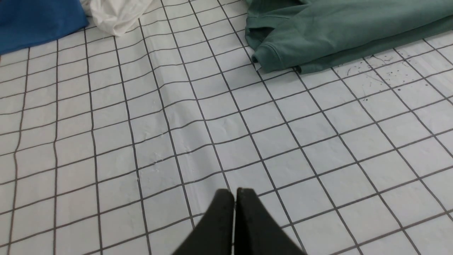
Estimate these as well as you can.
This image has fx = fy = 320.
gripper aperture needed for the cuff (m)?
0.027 m
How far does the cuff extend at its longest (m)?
0.042 m
